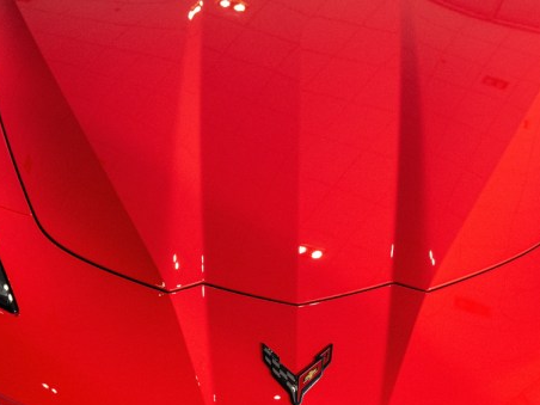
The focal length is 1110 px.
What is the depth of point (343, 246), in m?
2.10
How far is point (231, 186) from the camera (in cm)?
216.1
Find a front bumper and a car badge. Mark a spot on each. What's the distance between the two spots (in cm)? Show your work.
Front bumper: at (351, 398), depth ≈ 196.7 cm
Car badge: at (301, 376), depth ≈ 197.7 cm
Offset across the image ≈ 9.7 cm
Depth offset = 197.7 - 196.7 = 1.0 cm
Total distance = √(offset across the image² + depth offset²) = √(9.7² + 1.0²) = 9.8 cm
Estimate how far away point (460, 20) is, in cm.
238.7
